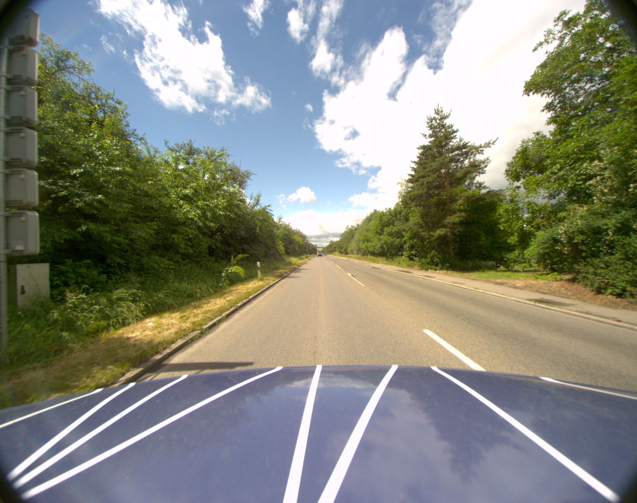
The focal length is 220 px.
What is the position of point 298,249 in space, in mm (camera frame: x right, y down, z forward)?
(-5674, -1306, 59971)

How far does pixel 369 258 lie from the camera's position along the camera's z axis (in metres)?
39.1

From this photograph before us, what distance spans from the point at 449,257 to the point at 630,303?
37.4ft

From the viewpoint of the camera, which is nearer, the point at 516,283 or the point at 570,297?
the point at 570,297

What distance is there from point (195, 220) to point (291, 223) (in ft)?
132

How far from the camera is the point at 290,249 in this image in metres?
48.8

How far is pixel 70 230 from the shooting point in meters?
6.10

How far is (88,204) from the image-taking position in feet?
18.8

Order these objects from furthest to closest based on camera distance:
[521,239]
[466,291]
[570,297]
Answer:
1. [521,239]
2. [466,291]
3. [570,297]

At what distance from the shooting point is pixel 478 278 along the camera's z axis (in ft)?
41.3

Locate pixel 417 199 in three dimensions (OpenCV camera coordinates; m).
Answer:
(7.52, -4.21, 17.12)

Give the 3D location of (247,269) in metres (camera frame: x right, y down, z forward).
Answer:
(-5.45, 1.17, 16.90)

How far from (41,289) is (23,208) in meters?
4.05

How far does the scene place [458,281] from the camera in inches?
488

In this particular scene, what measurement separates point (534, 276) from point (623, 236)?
8.58 meters

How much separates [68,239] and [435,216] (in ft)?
61.3

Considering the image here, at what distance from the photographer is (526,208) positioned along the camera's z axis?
11.3 metres

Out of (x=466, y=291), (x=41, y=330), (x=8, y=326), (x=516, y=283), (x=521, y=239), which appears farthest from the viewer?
(x=521, y=239)

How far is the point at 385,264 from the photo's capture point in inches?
1105

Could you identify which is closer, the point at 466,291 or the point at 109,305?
the point at 109,305

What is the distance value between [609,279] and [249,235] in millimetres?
20135

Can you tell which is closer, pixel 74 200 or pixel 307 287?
pixel 74 200

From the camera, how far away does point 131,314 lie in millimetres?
5221
